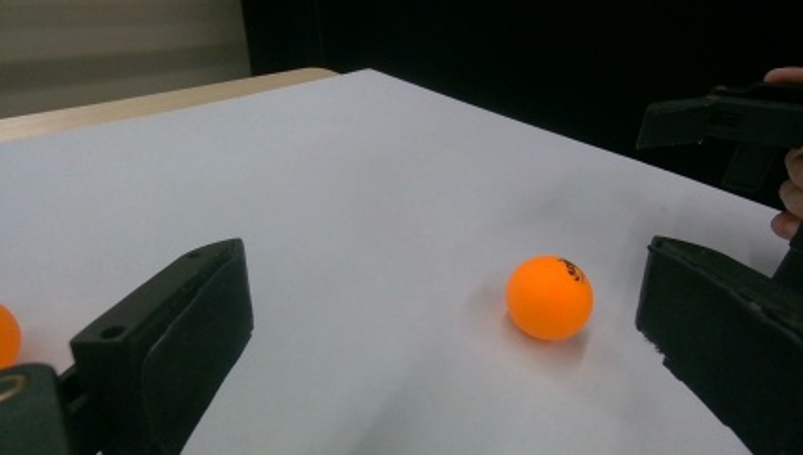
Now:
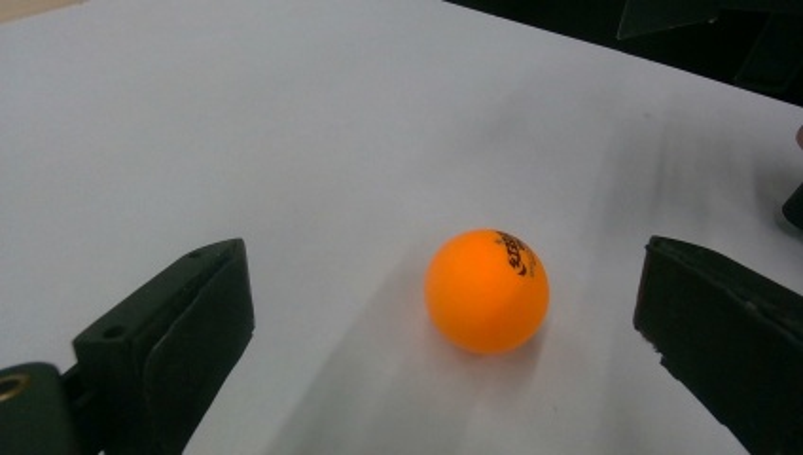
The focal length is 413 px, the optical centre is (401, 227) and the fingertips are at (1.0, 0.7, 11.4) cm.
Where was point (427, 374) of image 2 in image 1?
[503, 355]
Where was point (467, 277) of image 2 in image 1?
[539, 280]
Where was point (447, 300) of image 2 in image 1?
[525, 295]
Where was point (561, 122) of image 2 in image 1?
[596, 206]
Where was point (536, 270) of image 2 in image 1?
[585, 281]
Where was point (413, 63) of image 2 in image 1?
[479, 157]
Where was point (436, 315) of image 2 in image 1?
[513, 309]
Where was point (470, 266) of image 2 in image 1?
[540, 274]
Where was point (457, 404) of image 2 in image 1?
[523, 378]
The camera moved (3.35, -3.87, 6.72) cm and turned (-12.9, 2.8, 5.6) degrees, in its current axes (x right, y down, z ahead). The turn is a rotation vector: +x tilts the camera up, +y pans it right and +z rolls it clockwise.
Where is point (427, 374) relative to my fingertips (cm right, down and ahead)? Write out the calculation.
In image 1: (503, 355)
Lens distortion: small
Corrected for the turn = (503, 355) rotated by (12.9, -2.8, -5.6) degrees = (485, 249)
Parallax in y = 249 - 374 = -125 px
Pixels from centre = 249 - 227 = 22 px
Depth = (focal length * move down - pixels from centre * move ahead) / parallax = (413 * (-3.87) - 22 * 6.72) / (-125) = (-1598.31 - 147.84) / (-125) = -1746.15 / (-125) = 14.0 cm
Right of the camera = (x - centre x) * depth / focal length = (427 - 401) * 14.0 / 413 = 0.9 cm
Down from the camera = (y - centre y) * depth / focal length = (374 - 227) * 14.0 / 413 = 5.0 cm
Offset = (right, down, depth) - fingertips = (0.9, 5.0, 14.0) - (1.0, 0.7, 11.4) = (-0.1, 4.3, 2.6) cm
Would closing now pinch that exact spot? no
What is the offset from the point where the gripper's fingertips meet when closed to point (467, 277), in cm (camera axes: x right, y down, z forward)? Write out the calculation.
In image 1: (539, 280)
Lens distortion: small
Corrected for the turn = (539, 280) rotated by (12.9, -2.8, -5.6) degrees = (517, 174)
Parallax in y = 174 - 277 = -103 px
Pixels from centre = 174 - 227 = -53 px
Depth = (focal length * move down - pixels from centre * move ahead) / parallax = (413 * (-3.87) - (-53) * 6.72) / (-103) = (-1598.31 - (-356.16)) / (-103) = -1242.15 / (-103) = 12.1 cm
Right of the camera = (x - centre x) * depth / focal length = (467 - 401) * 12.1 / 413 = 1.9 cm
Down from the camera = (y - centre y) * depth / focal length = (277 - 227) * 12.1 / 413 = 1.5 cm
Offset = (right, down, depth) - fingertips = (1.9, 1.5, 12.1) - (1.0, 0.7, 11.4) = (0.9, 0.8, 0.7) cm
Would closing now pinch that exact spot? yes
